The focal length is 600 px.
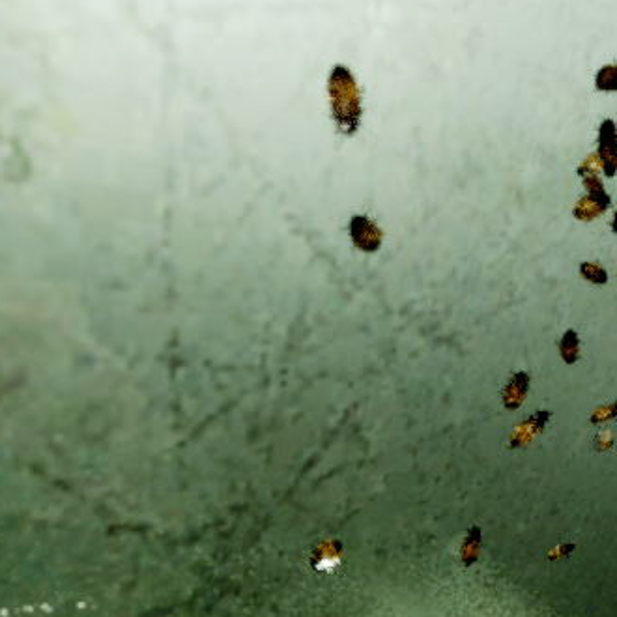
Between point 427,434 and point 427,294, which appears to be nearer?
point 427,294

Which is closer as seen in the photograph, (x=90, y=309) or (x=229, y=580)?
(x=90, y=309)

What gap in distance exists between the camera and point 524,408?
23.3 inches

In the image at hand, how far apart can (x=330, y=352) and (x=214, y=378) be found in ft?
0.30

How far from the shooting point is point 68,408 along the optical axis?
380 millimetres

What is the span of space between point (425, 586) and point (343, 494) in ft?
0.61

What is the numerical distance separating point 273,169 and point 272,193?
0.02m

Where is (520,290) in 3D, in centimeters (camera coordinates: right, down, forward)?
(19, -1, 54)

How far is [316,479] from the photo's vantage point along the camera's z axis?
1.60 ft

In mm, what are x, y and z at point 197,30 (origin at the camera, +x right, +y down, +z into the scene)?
(-60, -151, 360)

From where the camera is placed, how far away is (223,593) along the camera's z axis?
18.8 inches

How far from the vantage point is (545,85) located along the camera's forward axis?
0.49 meters

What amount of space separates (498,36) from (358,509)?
0.39 metres

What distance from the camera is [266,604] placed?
1.65 ft

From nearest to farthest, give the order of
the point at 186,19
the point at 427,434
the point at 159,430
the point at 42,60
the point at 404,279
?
1. the point at 42,60
2. the point at 186,19
3. the point at 159,430
4. the point at 404,279
5. the point at 427,434

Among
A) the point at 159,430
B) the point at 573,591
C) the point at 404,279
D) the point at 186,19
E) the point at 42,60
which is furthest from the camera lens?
the point at 573,591

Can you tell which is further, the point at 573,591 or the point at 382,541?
the point at 573,591

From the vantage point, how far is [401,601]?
0.59 metres

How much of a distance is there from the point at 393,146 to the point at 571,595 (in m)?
0.67

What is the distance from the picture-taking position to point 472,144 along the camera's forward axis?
469 millimetres

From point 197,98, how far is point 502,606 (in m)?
0.65

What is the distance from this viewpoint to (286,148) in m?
0.40

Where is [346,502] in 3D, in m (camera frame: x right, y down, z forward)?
(0.03, 0.17, 0.51)
